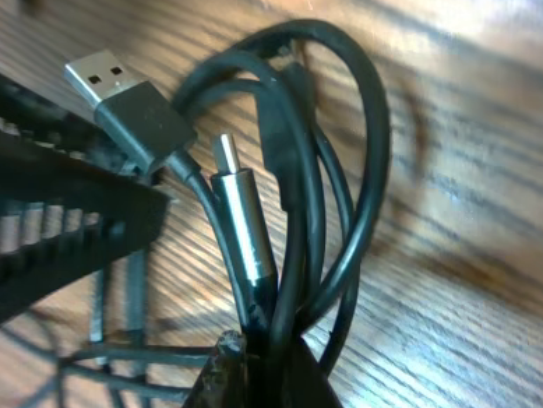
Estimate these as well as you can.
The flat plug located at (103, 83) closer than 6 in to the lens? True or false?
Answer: true
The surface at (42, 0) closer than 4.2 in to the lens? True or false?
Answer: false
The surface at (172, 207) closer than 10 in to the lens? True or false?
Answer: true
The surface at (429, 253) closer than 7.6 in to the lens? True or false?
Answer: true
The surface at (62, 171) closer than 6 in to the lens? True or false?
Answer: true
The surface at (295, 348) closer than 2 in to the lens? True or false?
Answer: false
